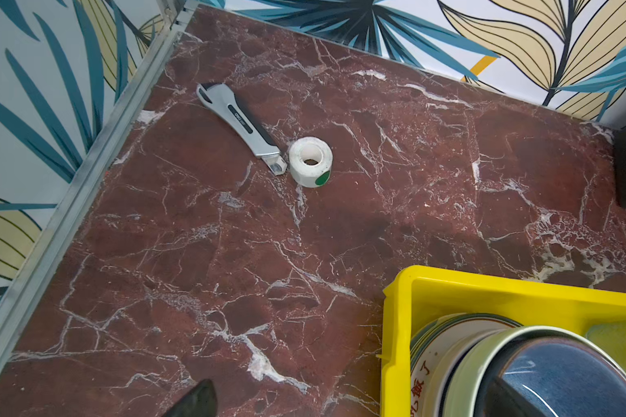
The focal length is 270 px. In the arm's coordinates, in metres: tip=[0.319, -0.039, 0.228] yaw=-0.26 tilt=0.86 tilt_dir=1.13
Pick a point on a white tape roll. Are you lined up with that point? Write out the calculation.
White tape roll: at (310, 161)
Where the gripper would land if lowered straight down: (307, 364)
Gap right in the image: about -0.006 m
Gap up in the image: about 0.230 m
Image right, in the arm's axes = (cos(yaw), sin(yaw)) = (cos(-0.26), sin(-0.26)) = (0.966, -0.257)
Image up, in the arm's axes = (-sin(yaw), cos(yaw)) = (0.257, 0.966)
Move = gap right * image right + gap up * image up = -0.006 * (0.966, -0.257) + 0.230 * (0.257, 0.966) = (0.053, 0.224) m
Target = tip + move = (0.319, -0.039) + (0.053, 0.224) = (0.372, 0.185) m
Length of the move = sqrt(0.053^2 + 0.224^2) = 0.230 m
Lined up (within 0.02 m)? 0.230 >= 0.02, so no
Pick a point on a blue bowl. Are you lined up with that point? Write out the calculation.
Blue bowl: at (584, 397)
Where the gripper would land if lowered straight down: (307, 364)
Gap right in the image: about 0.210 m
Gap up in the image: about -0.022 m
Image right, in the arm's axes = (cos(yaw), sin(yaw)) = (cos(-0.26), sin(-0.26)) = (0.966, -0.257)
Image up, in the arm's axes = (-sin(yaw), cos(yaw)) = (0.257, 0.966)
Move = gap right * image right + gap up * image up = 0.210 * (0.966, -0.257) + (-0.022) * (0.257, 0.966) = (0.197, -0.075) m
Target = tip + move = (0.319, -0.039) + (0.197, -0.075) = (0.516, -0.114) m
Length of the move = sqrt(0.197^2 + (-0.075)^2) = 0.211 m
Lined up (within 0.02 m)? 0.211 >= 0.02, so no
